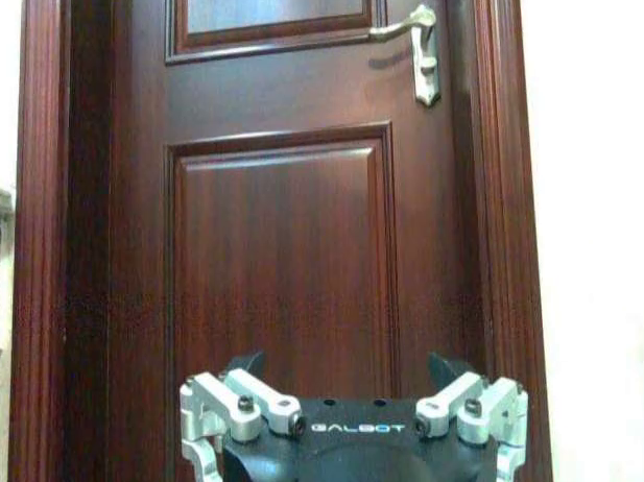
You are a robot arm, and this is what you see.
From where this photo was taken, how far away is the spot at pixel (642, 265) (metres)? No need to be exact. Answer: 0.48 metres.
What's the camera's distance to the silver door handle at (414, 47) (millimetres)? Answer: 645 millimetres.
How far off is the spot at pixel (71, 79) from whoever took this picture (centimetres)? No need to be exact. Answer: 62 centimetres.
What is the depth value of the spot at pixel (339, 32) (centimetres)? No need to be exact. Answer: 67 centimetres.
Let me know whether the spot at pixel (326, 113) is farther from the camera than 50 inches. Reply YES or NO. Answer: NO.
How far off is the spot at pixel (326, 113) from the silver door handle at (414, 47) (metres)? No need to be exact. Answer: 0.19 metres.
